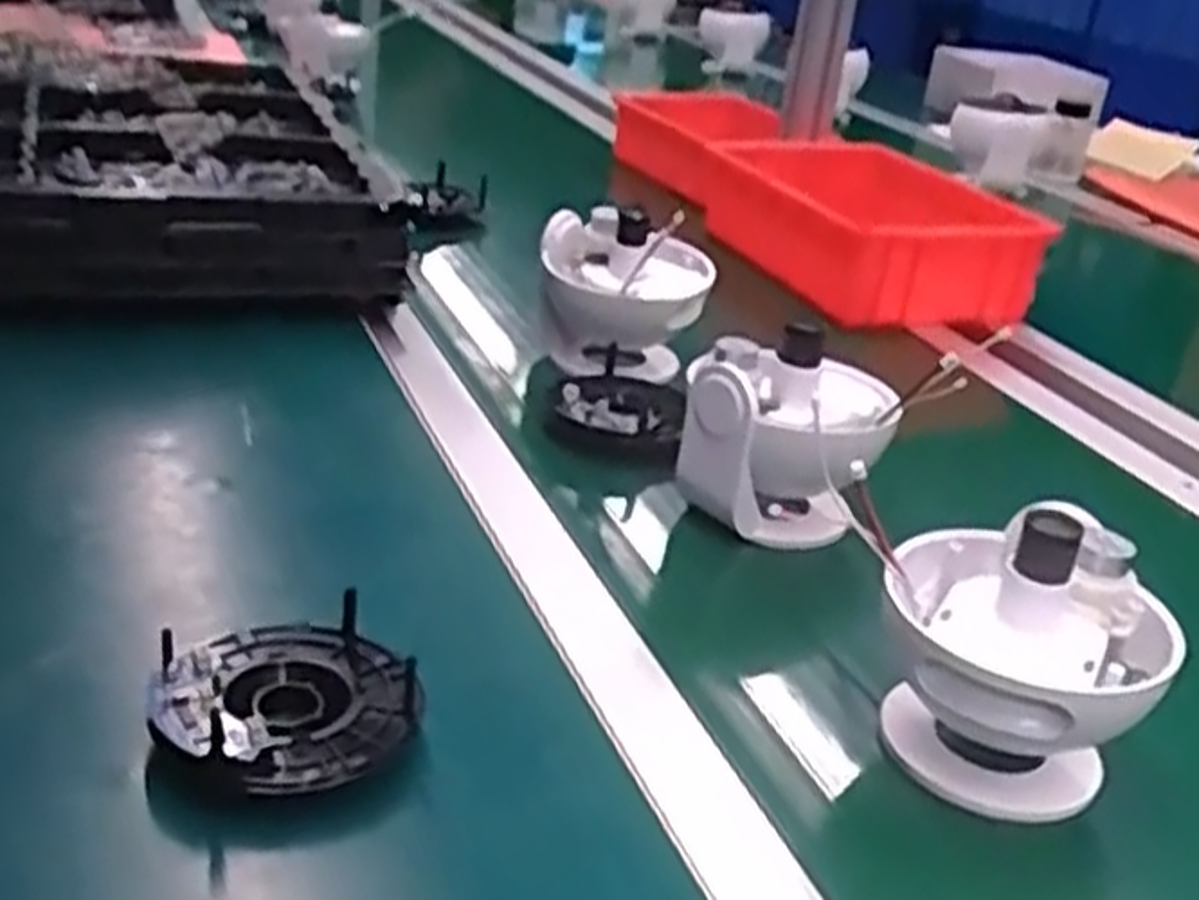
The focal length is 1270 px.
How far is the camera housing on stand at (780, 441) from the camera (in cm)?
70.8
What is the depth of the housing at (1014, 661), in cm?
53.4
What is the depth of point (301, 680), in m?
0.49
